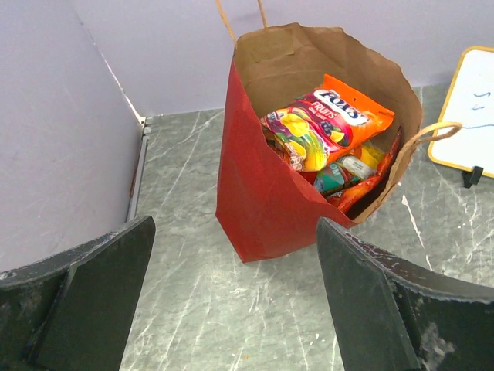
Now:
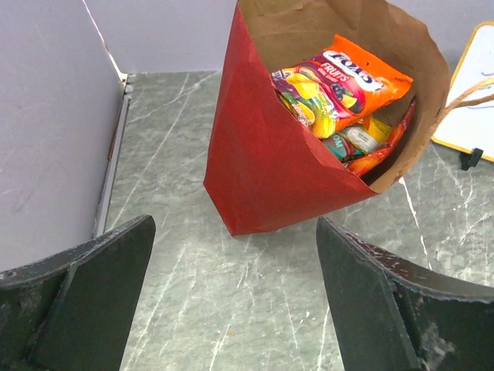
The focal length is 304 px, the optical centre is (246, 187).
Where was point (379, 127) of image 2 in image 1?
[373, 154]
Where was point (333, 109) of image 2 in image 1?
[323, 144]
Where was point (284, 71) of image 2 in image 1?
[278, 112]
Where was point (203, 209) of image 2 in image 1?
[216, 238]
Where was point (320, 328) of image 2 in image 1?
[330, 350]
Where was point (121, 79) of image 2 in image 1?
[140, 121]
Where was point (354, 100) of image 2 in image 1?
[342, 134]
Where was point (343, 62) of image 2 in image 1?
[332, 99]
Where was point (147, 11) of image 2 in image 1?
[159, 64]
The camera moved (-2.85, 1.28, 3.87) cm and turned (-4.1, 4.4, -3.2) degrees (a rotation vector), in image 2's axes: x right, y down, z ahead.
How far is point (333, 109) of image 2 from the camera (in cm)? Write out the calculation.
Same point in image 1: (323, 144)
Lens distortion: small
With the camera's turn undone = (323, 144) rotated by (4.1, -4.4, 3.2) degrees = (302, 126)
Shift in x = 302 - 333 = -31 px
Pixels from centre = 302 - 246 = 56 px
Depth = (focal length * move right - pixels from centre * move ahead) / shift = (304 * (-2.85) - 56 * 3.87) / (-31) = (-866.4 - 216.72) / (-31) = -1083.12 / (-31) = 34.9 cm
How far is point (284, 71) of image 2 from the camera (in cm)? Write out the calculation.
Same point in image 1: (278, 112)
Lens distortion: small
With the camera's turn undone = (278, 112) rotated by (4.1, -4.4, 3.2) degrees = (260, 90)
Shift in x = 260 - 284 = -24 px
Pixels from centre = 260 - 246 = 14 px
Depth = (focal length * move right - pixels from centre * move ahead) / shift = (304 * (-2.85) - 14 * 3.87) / (-24) = (-866.4 - 54.18) / (-24) = -920.58 / (-24) = 38.4 cm
